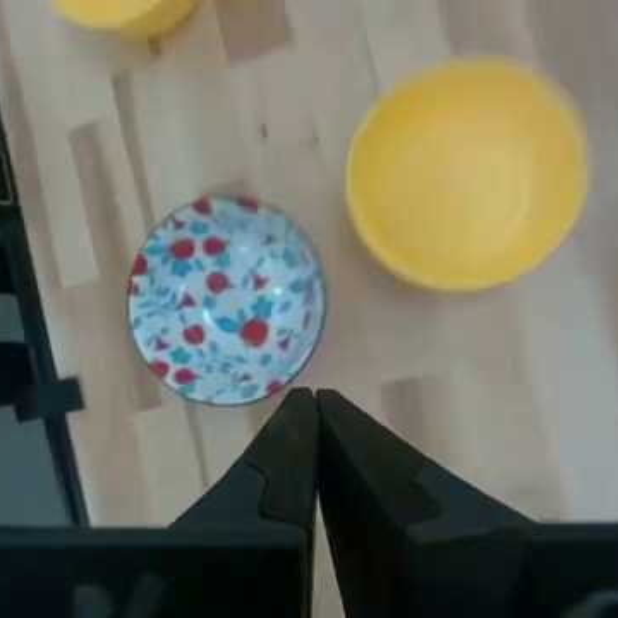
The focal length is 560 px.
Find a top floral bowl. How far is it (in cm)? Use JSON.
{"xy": [229, 289], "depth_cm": 36.6}
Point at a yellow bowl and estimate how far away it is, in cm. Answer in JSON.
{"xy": [469, 160], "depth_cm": 32.7}
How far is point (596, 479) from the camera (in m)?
0.318
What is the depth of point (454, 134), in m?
0.323
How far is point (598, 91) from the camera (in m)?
0.313
